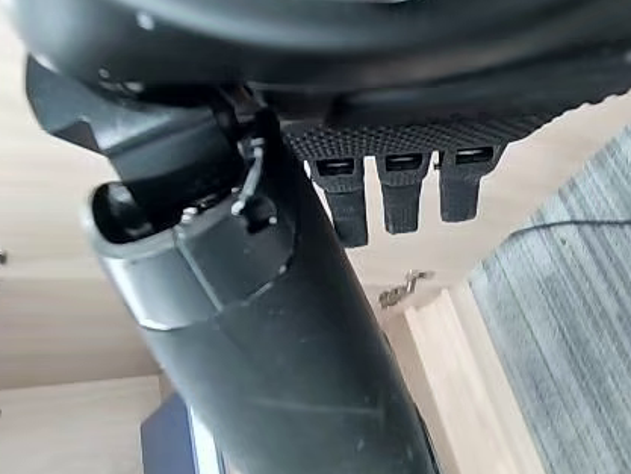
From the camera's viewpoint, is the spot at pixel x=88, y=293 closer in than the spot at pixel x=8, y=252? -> No
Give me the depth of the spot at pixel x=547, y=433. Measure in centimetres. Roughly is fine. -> 65
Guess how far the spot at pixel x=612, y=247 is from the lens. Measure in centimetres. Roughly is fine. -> 62
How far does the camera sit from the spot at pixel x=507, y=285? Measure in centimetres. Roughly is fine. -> 73
